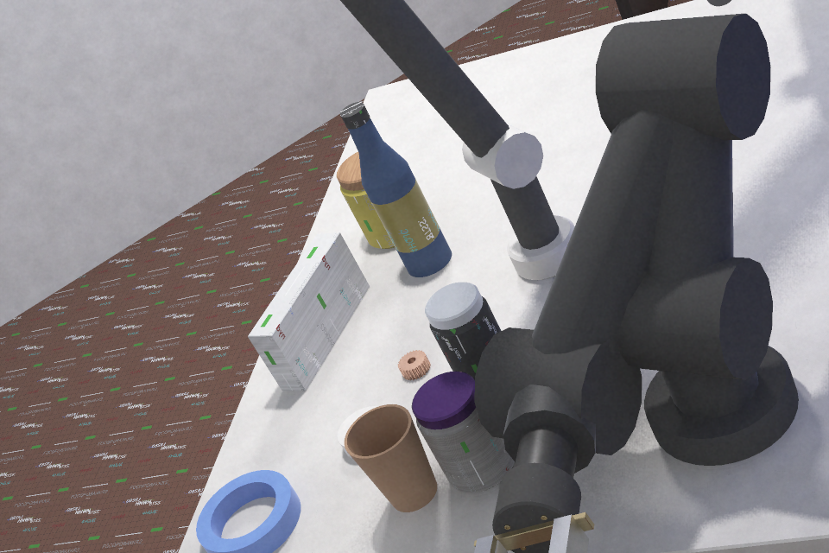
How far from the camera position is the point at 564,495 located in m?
1.059

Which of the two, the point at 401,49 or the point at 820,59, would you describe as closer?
the point at 401,49

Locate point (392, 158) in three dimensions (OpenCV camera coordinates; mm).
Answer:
(-26, -137, 1534)

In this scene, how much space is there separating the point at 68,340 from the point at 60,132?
0.587 meters

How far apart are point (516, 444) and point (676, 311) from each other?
0.180m

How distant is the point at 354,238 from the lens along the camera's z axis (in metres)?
1.748

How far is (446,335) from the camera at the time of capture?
1.286 m

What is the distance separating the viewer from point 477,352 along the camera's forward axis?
1.296 metres

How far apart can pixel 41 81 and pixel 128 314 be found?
68.6 centimetres

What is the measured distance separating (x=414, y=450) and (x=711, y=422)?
281mm

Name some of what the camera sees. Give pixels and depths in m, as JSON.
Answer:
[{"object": "cup", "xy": [396, 464], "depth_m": 1.253}]

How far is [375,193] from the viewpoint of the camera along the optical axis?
1.544 metres

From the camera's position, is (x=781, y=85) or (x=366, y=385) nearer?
(x=366, y=385)

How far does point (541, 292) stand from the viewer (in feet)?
4.891

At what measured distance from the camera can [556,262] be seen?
1.489 m

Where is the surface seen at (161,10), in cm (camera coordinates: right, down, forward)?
(-70.8, -74.4, 368.8)

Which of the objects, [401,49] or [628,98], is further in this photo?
[401,49]

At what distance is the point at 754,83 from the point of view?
1115 mm
